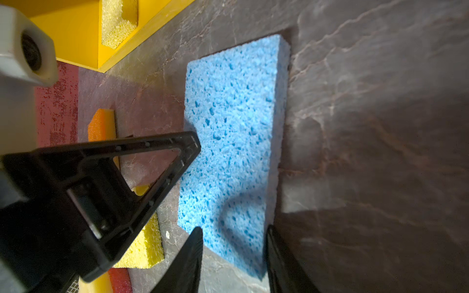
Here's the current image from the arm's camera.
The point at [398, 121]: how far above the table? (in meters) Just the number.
0.000
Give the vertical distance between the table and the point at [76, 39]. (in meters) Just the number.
0.042
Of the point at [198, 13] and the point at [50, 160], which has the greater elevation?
point at [50, 160]
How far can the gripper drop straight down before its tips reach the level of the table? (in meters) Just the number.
0.016
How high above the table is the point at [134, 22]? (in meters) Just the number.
0.016
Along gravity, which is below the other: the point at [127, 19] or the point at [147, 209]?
point at [127, 19]
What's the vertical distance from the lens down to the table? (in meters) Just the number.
0.091
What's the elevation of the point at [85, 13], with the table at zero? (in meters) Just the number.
0.031
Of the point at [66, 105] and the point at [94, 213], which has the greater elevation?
point at [94, 213]
